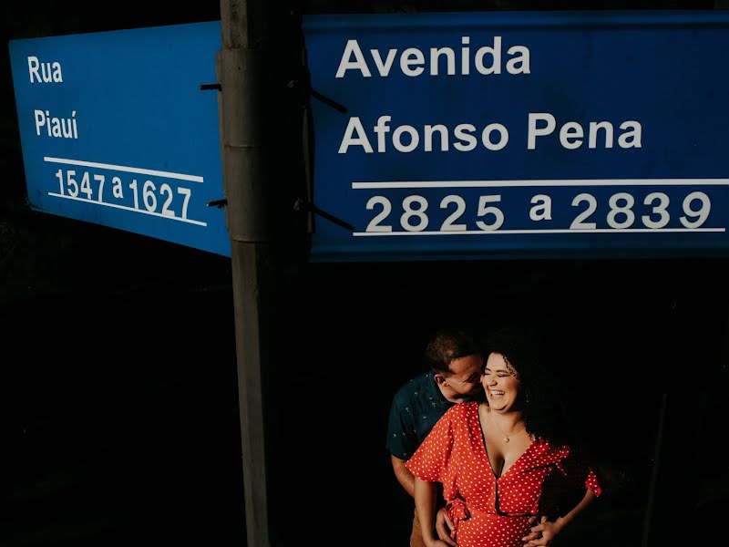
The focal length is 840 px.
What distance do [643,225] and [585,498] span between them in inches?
49.8

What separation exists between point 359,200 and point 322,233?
12 centimetres

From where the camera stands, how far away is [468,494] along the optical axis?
295cm

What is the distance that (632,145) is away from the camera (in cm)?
203

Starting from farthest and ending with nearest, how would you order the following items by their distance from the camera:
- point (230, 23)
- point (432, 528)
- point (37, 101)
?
point (432, 528) → point (37, 101) → point (230, 23)

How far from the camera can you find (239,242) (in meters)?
1.96

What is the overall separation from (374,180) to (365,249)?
6.8 inches

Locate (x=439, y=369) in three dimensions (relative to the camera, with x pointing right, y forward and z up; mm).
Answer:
(272, 3053, -348)

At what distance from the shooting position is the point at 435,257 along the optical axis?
213 cm

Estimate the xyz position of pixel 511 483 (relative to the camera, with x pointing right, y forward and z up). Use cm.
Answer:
(51, 290, -72)

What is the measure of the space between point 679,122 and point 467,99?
0.51 metres

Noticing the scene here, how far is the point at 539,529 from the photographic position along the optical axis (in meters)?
2.98

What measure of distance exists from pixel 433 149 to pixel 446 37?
0.86ft

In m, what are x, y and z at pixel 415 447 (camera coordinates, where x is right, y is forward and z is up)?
(0.19, 3.20, -0.66)

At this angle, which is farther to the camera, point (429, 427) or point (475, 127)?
point (429, 427)

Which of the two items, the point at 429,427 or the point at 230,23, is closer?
the point at 230,23

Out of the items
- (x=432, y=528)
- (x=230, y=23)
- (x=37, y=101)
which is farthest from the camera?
(x=432, y=528)

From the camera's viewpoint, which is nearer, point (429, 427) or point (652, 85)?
point (652, 85)

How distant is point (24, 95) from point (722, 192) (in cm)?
213

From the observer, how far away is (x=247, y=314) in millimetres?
2029

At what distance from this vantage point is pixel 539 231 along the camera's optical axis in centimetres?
211

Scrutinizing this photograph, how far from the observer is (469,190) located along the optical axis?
81.3 inches

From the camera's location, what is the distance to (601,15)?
197 cm
